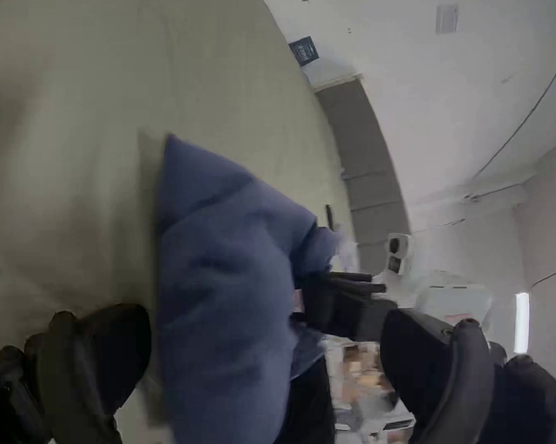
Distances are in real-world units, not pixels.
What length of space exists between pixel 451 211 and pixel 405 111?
3.28m

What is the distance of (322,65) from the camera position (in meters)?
1.17

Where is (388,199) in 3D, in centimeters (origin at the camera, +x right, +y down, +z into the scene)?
(51.7, -9.6, 101.6)

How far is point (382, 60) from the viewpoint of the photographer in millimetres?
1130

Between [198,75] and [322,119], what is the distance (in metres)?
1.00

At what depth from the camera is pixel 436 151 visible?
7.716ft

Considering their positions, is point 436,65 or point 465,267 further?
point 465,267

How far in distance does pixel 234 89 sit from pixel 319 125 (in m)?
0.74

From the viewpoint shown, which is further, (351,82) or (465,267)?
(465,267)

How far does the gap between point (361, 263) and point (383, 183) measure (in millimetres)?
392

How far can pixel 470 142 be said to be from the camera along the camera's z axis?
2136 millimetres

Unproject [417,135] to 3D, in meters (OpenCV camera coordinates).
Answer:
(1.406, -0.840, 1.987)

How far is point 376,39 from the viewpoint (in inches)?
38.55

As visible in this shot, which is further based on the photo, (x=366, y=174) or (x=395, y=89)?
(x=395, y=89)

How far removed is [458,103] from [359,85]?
46.29 inches

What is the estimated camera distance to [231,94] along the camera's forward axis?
0.683 ft

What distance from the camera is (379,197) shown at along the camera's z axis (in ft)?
3.38

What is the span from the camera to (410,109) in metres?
1.61

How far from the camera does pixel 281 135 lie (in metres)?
0.34

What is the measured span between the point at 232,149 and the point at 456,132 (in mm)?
2769

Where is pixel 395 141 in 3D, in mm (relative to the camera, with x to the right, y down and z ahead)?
(1187, -790, 2076)

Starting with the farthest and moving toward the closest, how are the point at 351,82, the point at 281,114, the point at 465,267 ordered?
the point at 465,267
the point at 351,82
the point at 281,114

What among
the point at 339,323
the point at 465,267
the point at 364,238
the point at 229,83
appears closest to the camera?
the point at 339,323
